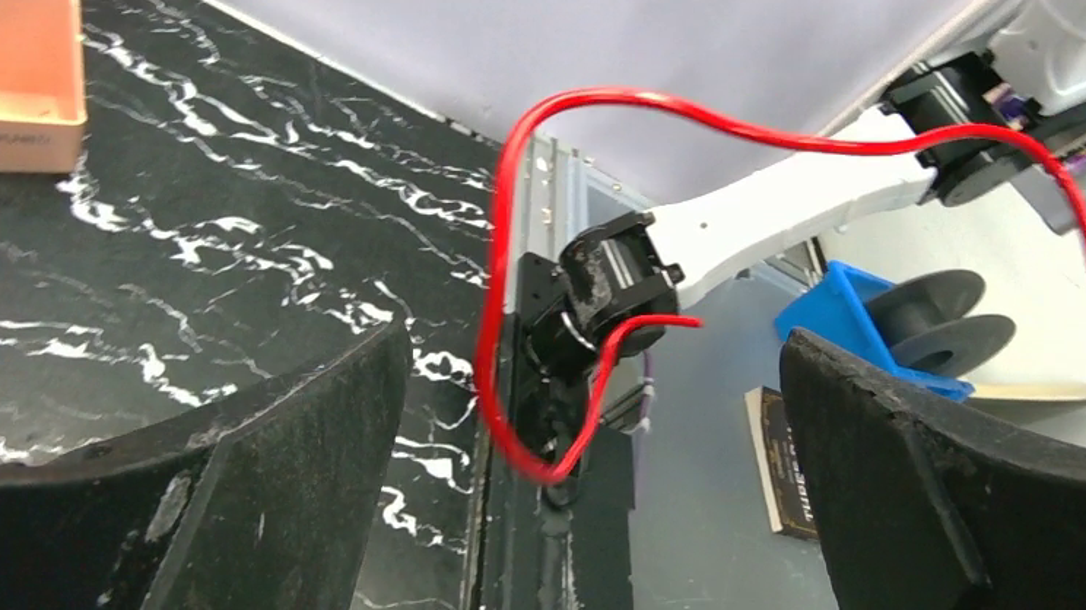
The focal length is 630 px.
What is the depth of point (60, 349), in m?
0.32
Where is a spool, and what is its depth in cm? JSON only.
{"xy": [945, 340], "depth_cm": 71.3}
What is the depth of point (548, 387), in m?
0.49
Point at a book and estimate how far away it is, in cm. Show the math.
Location: (790, 511)
Edges: (759, 387), (795, 536)
Span in the image = sqrt((795 - 759)^2 + (536 - 387)^2) = 153 px
Real span: about 14.6 cm
Depth = focal length * real span / span in the image = 630 * 14.6 / 153 = 60.1 cm
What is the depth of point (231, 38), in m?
0.52
